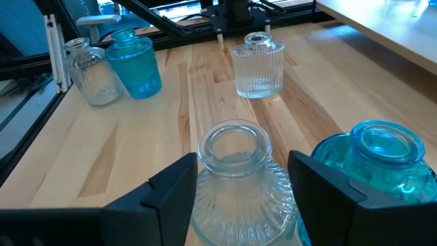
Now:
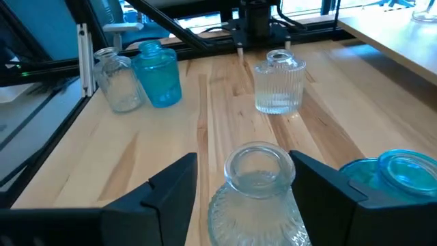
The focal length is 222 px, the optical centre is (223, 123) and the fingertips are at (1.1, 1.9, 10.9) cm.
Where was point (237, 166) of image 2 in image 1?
[212, 146]
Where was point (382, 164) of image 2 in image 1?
[356, 136]
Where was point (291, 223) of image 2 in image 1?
[271, 201]
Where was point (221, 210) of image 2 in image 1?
[201, 193]
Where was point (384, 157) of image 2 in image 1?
[357, 129]
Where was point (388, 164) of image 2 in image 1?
[361, 135]
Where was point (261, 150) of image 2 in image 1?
[238, 128]
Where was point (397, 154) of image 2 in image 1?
[370, 125]
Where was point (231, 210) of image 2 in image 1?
[209, 193]
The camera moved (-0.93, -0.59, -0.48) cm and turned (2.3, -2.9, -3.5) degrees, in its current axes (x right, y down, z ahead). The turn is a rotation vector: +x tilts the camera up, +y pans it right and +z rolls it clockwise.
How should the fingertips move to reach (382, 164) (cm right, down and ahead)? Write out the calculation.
Same point in image 1: (356, 136)
Lens distortion: small, but the point shifts too little to triangulate reliably
Depth by eye ~ 11.2 cm
Right of the camera ~ 8.2 cm
Down from the camera ~ 2.1 cm
Offset = (right, down, depth) - fingertips = (8.2, 2.1, 11.2) - (1.1, 1.9, 10.9) = (7.1, 0.2, 0.3) cm
Would closing now pinch that exact spot? no
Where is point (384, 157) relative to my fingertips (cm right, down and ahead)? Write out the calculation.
Same point in image 1: (357, 129)
Lens distortion: small
Without the rotation = (357, 129) rotated by (-2.3, 2.9, 3.5) degrees = (372, 147)
Parallax in x = 372 - 384 = -12 px
Pixels from centre = 372 - 223 = 149 px
Depth = (focal length * move right - pixels from centre * move ahead) / parallax = (222 * (-0.93) - 149 * (-0.48)) / (-12) = (-206.46 - (-71.52)) / (-12) = -134.94 / (-12) = 11.2 cm
Right of the camera ~ 8.3 cm
Down from the camera ~ 1.7 cm
Offset = (right, down, depth) - fingertips = (8.3, 1.7, 11.2) - (1.1, 1.9, 10.9) = (7.2, -0.2, 0.3) cm
Would closing now pinch that exact spot? no
